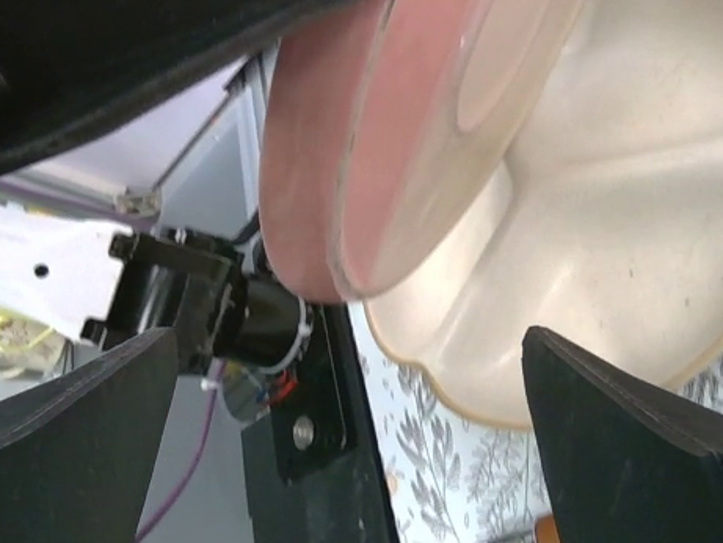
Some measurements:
Query: How far is the point at 248,65 from where the picture was taken, in cm?
Result: Approximately 63 centimetres.
Query: In terms of depth, which comes first from the camera: the point at 112,415 or the point at 135,269?
Result: The point at 112,415.
Query: Compute the depth of the point at 287,377 in camera coordinates. (Unit: cm)
Result: Approximately 42 centimetres.
Query: please estimate depth for the point at 190,105
(Unit: cm)
Result: Approximately 65 centimetres.
